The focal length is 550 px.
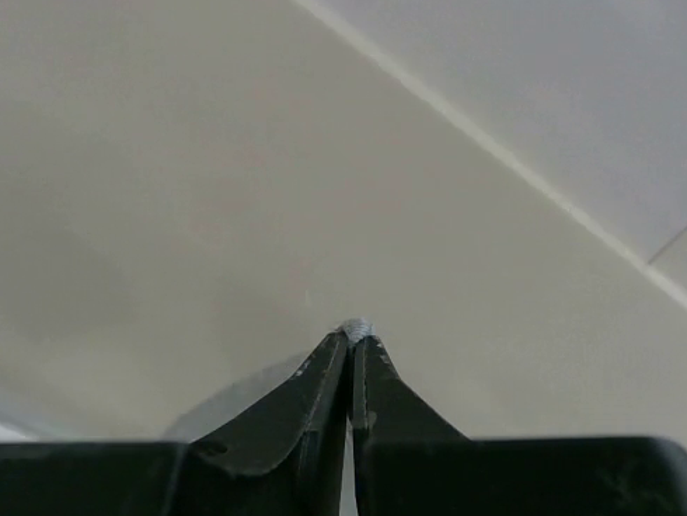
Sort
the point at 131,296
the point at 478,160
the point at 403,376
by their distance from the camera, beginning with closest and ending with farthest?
the point at 478,160 < the point at 131,296 < the point at 403,376

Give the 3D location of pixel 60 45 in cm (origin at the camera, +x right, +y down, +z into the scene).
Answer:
(-23.2, -17.4, 46.6)

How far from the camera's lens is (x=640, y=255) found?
1.789ft

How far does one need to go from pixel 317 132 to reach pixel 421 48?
0.113 m

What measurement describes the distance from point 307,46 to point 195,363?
35.8 centimetres

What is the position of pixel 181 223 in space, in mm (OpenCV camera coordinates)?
(-155, -33, 536)

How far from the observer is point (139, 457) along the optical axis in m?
0.033

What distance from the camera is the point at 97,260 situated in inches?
21.95

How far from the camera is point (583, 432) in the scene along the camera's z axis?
655 mm

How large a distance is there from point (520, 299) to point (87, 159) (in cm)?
44.4

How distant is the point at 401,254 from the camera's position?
546mm

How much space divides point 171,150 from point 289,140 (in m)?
0.107

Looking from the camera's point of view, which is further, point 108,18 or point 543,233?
point 543,233

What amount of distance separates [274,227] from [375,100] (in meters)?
0.154

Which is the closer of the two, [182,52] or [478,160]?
[182,52]

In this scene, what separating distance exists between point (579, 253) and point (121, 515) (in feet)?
1.873

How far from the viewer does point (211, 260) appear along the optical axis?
55.3 centimetres

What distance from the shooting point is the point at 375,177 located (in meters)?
0.510

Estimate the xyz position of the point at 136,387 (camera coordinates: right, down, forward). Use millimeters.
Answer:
(-239, 150, 635)

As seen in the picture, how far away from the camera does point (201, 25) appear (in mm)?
457

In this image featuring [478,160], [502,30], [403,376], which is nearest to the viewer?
[502,30]

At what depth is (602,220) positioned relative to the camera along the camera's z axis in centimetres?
52.8

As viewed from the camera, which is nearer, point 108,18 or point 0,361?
point 108,18
